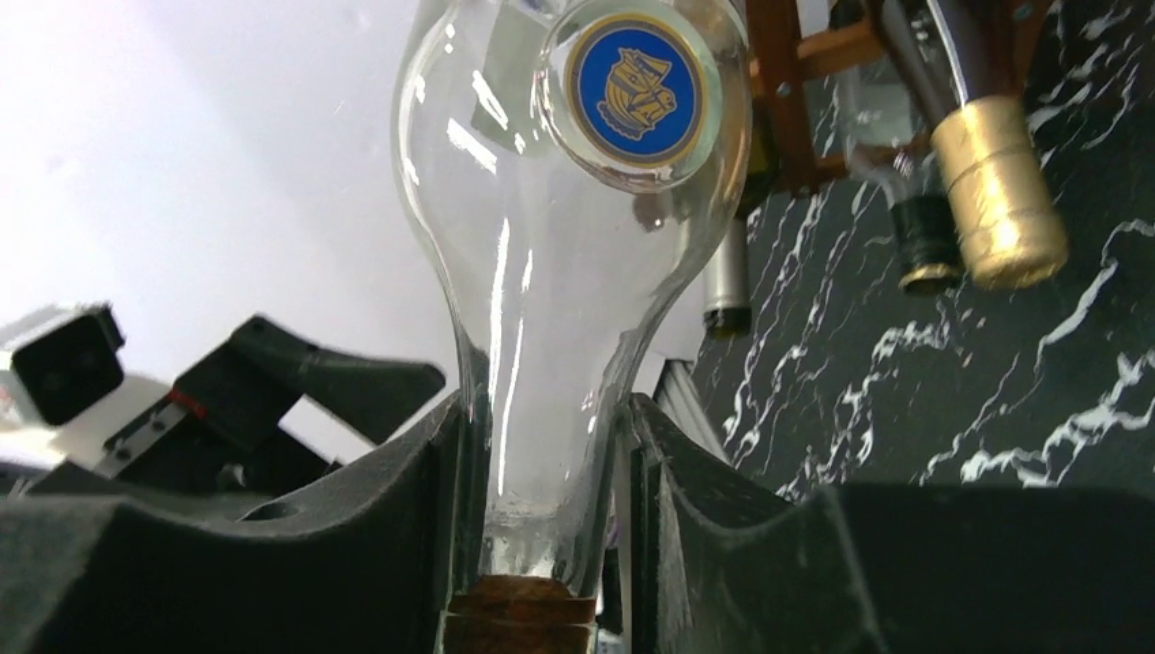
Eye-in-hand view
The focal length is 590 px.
If the round blue-and-gold emblem were moved halfway toward the gold foil cap located at (1012, 235), would it then be right of the gold foil cap located at (1012, 235) in the camera's view? Answer in JSON.
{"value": "no"}
If both were the same real size, which would look bigger in the photo: the brown cork or the gold foil cap located at (1012, 235)? Answer in JSON.
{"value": "the brown cork"}
If a pointer landed on the brown cork when it was meant for the gold foil cap located at (1012, 235), which direction would correct it, right or left? Answer in JSON.
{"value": "right"}
